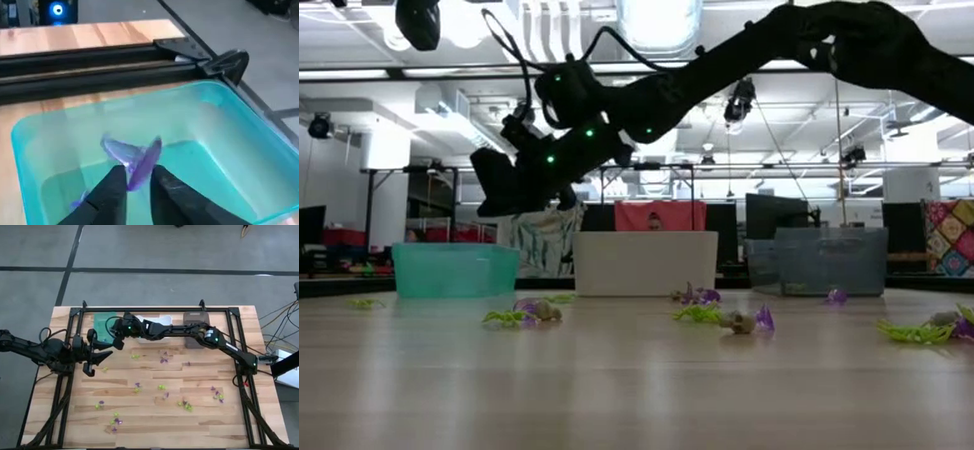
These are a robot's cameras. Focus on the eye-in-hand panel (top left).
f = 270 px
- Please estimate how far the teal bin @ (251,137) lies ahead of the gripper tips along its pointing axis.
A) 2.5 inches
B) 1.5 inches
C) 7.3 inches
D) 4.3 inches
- D)
